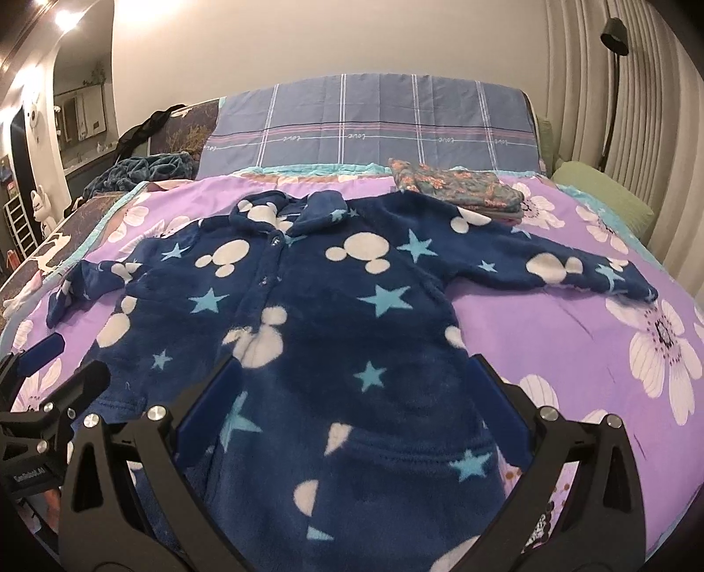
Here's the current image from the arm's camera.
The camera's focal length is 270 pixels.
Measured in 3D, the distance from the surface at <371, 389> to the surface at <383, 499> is 9 cm.
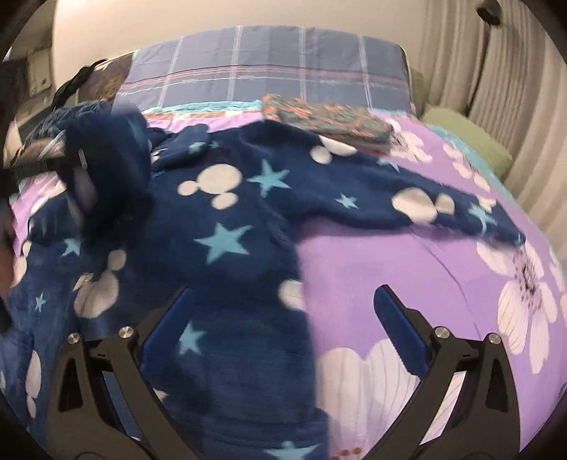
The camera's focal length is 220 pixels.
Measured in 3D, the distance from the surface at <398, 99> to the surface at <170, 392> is 123 cm.
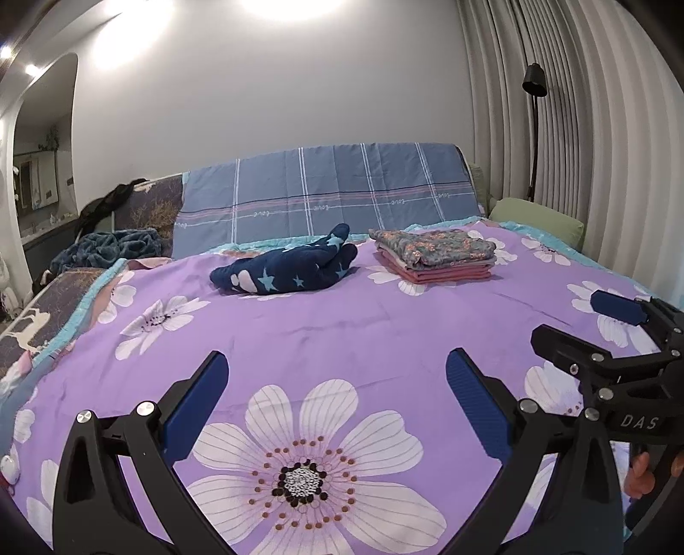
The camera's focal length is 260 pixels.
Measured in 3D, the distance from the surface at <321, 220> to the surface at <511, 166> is 117 cm.
